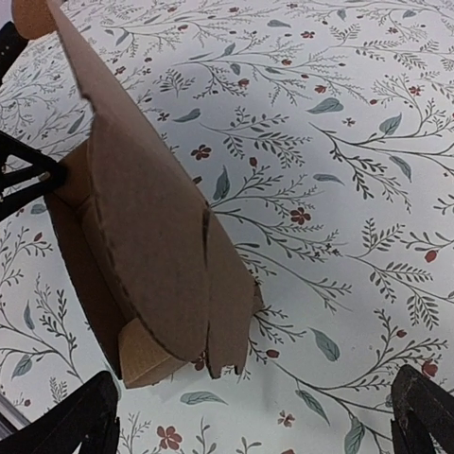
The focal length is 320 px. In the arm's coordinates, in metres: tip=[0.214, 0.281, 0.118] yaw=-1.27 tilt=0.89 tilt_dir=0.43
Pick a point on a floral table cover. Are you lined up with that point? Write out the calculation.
Floral table cover: at (363, 141)
Where the gripper would land if lowered straight down: (281, 378)
Gap right in the picture ≈ 0.080 m
Gap up in the picture ≈ 0.179 m
Picture right, in the arm's axes = (cos(yaw), sin(yaw)) = (cos(-1.27), sin(-1.27)) = (0.296, -0.955)
Picture up, in the arm's axes = (-sin(yaw), cos(yaw)) = (0.955, 0.296)
Move = gap right × picture right + gap up × picture up = 0.080 × (0.296, -0.955) + 0.179 × (0.955, 0.296) = (0.195, -0.023) m
Goal = tip + move = (0.214, 0.281) + (0.195, -0.023) = (0.409, 0.258) m
Distance to move = √(0.195² + (-0.023)²) = 0.196 m
Lined up (within 0.02 m)? 0.196 ≥ 0.02, so no
